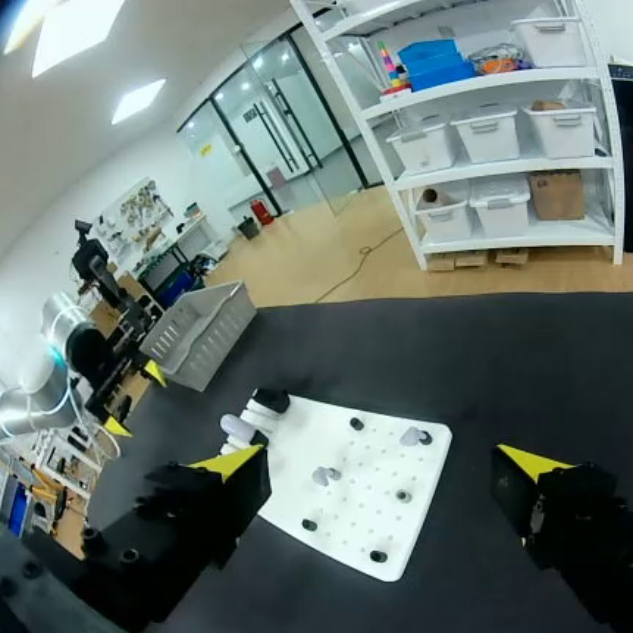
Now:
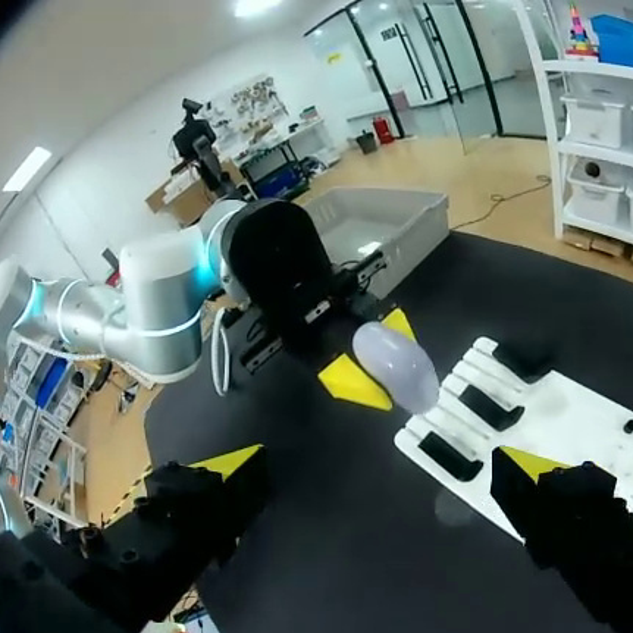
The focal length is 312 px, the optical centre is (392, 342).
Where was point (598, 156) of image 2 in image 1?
[434, 181]
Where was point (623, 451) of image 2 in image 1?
[353, 447]
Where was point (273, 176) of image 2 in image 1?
[170, 281]
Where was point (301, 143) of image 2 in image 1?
[189, 242]
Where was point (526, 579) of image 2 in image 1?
[295, 562]
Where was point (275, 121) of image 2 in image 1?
[162, 225]
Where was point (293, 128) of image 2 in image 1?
[180, 229]
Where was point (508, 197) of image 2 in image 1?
[375, 246]
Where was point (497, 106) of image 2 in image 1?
[357, 161]
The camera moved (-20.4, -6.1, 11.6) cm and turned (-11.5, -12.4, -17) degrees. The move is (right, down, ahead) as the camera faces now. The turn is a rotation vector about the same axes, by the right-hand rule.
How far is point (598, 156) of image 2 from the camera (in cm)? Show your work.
Match in image 1: (434, 181)
Lens distortion: too large to triangulate
Depth ≈ 96.1 cm
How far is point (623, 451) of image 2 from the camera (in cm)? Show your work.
Match in image 1: (353, 447)
Lens distortion: too large to triangulate
Depth ≈ 21.4 cm
